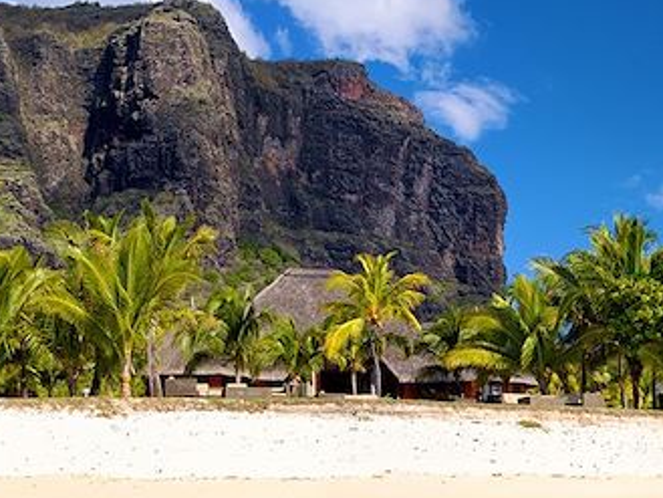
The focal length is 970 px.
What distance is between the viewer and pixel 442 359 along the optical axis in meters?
39.1

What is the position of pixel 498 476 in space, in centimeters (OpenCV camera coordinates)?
(375, 511, 2132)

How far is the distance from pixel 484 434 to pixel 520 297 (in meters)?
13.4

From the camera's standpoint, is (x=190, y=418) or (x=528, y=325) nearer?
(x=190, y=418)

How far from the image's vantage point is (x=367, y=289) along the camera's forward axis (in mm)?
36979

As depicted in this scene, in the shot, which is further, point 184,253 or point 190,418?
point 184,253

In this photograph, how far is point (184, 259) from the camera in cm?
2922

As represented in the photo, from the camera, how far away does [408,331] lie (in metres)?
45.4

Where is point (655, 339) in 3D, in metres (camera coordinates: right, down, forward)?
(10.98, 3.08, 32.21)

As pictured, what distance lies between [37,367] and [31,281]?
48.4 feet

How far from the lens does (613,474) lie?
23.3 m

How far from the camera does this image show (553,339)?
1454 inches

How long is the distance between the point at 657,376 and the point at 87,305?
2079 cm

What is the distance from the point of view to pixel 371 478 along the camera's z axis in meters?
20.4

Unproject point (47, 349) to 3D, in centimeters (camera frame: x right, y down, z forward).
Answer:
(-1136, 412, 3973)

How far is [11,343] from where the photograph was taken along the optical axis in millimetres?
37104

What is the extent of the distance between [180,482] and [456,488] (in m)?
5.48

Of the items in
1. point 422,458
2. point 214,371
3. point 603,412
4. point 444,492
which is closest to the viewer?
point 444,492

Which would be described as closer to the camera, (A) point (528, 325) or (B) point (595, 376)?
(A) point (528, 325)

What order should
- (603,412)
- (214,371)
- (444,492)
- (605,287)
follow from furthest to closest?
(214,371), (605,287), (603,412), (444,492)

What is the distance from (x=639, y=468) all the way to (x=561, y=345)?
12.5 metres

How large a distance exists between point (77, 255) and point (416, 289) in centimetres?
1592

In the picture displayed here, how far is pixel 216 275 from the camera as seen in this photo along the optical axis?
61.2m
